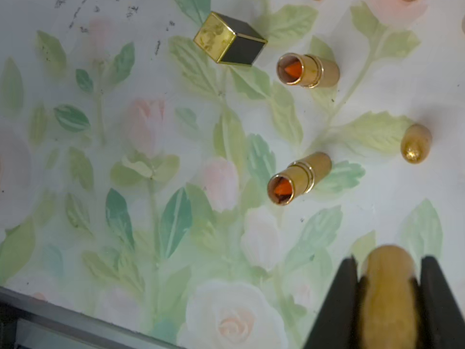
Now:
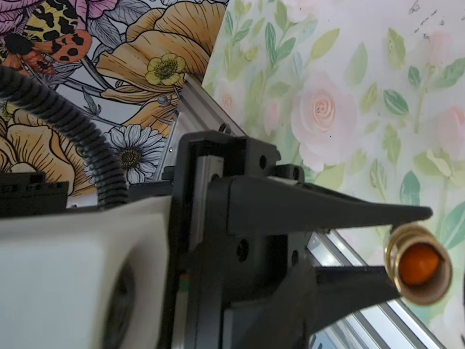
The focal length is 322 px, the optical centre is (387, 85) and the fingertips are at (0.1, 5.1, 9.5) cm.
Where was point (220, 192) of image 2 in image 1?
out of view
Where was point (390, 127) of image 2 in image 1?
[74, 149]
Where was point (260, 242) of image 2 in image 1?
out of view
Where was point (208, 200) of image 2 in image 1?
out of view
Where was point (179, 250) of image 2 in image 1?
out of view
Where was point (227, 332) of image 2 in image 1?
out of view
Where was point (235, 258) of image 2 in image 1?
out of view
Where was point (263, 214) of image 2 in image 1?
out of view
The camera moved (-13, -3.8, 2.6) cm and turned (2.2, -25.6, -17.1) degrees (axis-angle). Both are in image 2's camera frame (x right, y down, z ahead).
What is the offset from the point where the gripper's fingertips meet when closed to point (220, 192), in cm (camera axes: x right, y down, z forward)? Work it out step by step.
Match in image 1: out of view, so can't triangulate
Estimated depth ≈ 12.6 cm
Right of the camera ≈ -6.5 cm
Down from the camera ≈ 3.9 cm
From the fingertips = (right, down, depth) - fingertips = (-6.5, 3.9, 12.6) - (0.1, 5.1, 9.5) = (-6.6, -1.2, 3.1) cm
Between the fingers? no
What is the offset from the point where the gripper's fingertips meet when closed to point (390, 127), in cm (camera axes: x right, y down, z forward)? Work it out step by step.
Match in image 1: (74, 149)
Lens distortion: small
Without the rotation = (74, 149) rotated by (-2.2, 25.6, 17.1) degrees = (272, 91)
Parallax in x = 272 - 390 = -118 px
Pixels from centre = 272 - 387 = -115 px
Depth = (focal length · move right - pixels from centre · move ahead) / parallax = (322 · (-13) - (-115) · 2.6) / (-118) = (-4186 - (-299)) / (-118) = -3887 / (-118) = 32.9 cm
Right of the camera ≈ 0.3 cm
Down from the camera ≈ 3.9 cm
From the fingertips = (right, down, depth) - fingertips = (0.3, 3.9, 32.9) - (0.1, 5.1, 9.5) = (0.2, -1.2, 23.4) cm
Between the fingers? no
